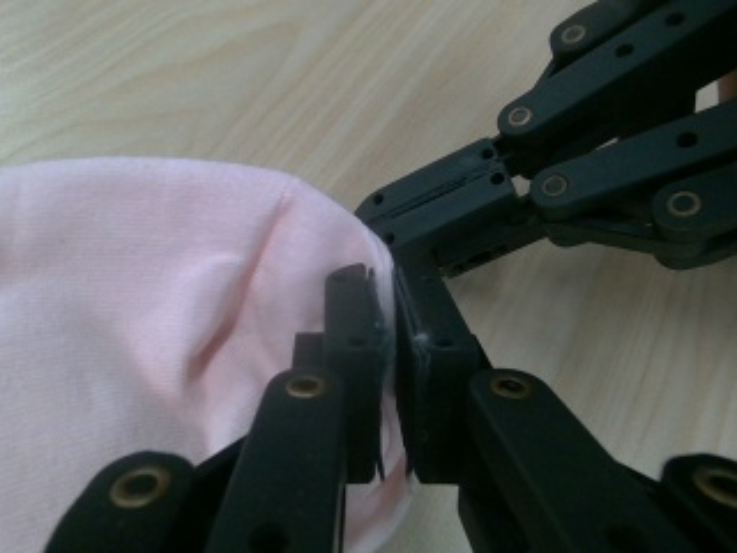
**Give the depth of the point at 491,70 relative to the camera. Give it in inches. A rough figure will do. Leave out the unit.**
8

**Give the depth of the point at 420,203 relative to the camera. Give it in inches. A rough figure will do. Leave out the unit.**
4

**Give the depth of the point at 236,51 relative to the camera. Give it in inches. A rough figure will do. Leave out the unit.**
7

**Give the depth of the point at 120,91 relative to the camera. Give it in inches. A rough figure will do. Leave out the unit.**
6

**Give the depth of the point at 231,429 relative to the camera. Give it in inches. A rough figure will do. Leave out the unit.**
3

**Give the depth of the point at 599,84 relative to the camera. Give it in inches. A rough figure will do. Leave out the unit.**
4

